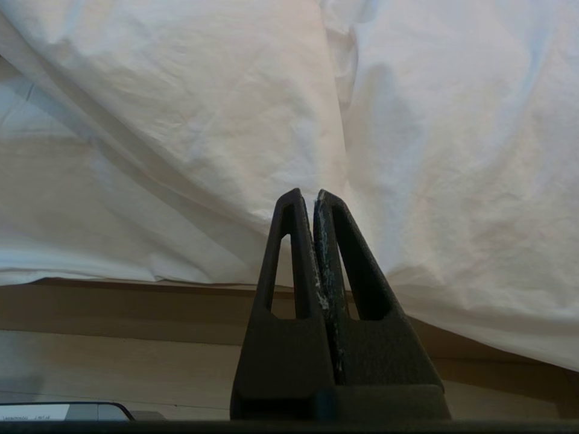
Measured from the camera, point (505,34) is 0.365 metres away.
The picture puts point (199,355) at a depth of 0.771 metres.
The distance between the camera and point (236,115) comes out to 0.326 metres.
Measured from the camera, the overhanging duvet seen at (470,150) is 0.336 metres away.
The distance of point (199,355) from the overhanging duvet seen at (470,150) is about 0.644 metres.
The estimated distance from point (236,115) to point (64,322) is 0.663 metres.
The segment joining point (325,148) and point (139,236) has a length of 0.291 metres.
The additional distance from the camera to point (64,322), beyond point (139,236), is 0.263 metres.
